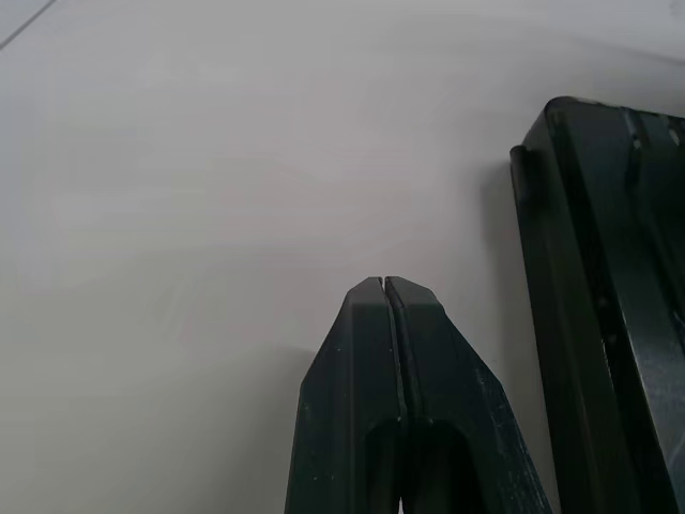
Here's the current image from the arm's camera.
How far off is the surface at column 408, row 366 from whoever took this picture?
A: 3 centimetres
B: 6 centimetres
Answer: B
Is the surface at column 590, row 483 further back in the scene than the surface at column 491, row 328?
A: Yes
B: No
Answer: B
how far is the surface at column 635, row 231 from the surface at column 491, row 328 in real life
A: 2 centimetres
B: 1 centimetre
C: 9 centimetres
D: 5 centimetres
Answer: D
distance camera the surface at column 635, row 231
A: 11 centimetres
B: 21 centimetres
Answer: A
Estimate the distance from the camera to the surface at column 466, row 266.
A: 13 centimetres
B: 8 centimetres
C: 5 centimetres
D: 3 centimetres
Answer: A
Please determine how far apart the surface at column 466, row 266 and the surface at column 408, row 366 are.
A: 5 centimetres
B: 20 centimetres
C: 12 centimetres
D: 8 centimetres
Answer: D
